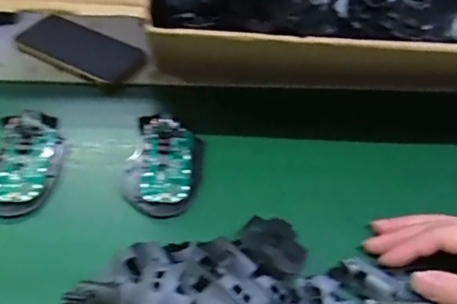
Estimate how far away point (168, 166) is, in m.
0.425
